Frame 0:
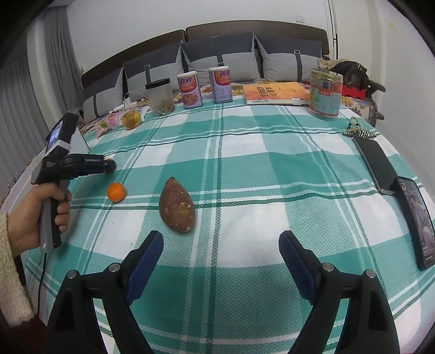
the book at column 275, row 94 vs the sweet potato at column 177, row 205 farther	The book
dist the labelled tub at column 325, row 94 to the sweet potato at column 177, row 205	408 millimetres
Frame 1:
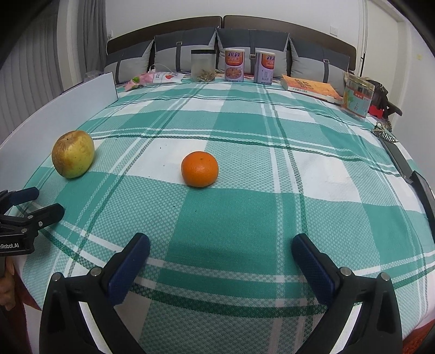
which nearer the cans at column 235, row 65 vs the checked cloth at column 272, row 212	The checked cloth
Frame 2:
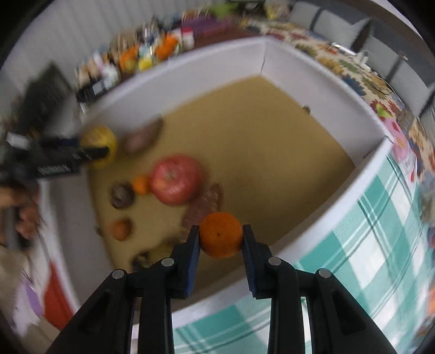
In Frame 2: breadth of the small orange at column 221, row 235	29 millimetres
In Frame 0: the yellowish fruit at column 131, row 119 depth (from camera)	442 millimetres
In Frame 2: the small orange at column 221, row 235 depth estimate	105 millimetres
